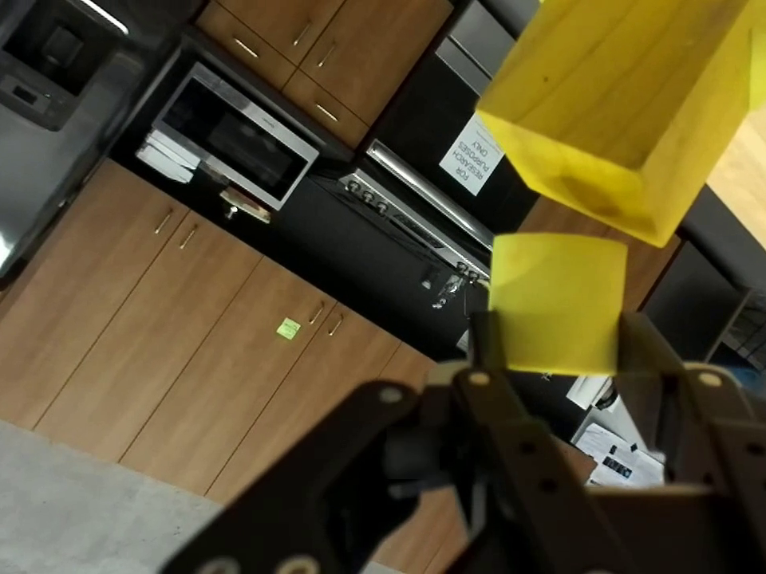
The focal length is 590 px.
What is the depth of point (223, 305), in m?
2.51
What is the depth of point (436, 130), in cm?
241.2
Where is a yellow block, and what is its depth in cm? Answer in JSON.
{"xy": [555, 272], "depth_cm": 15.5}
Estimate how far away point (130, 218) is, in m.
2.28
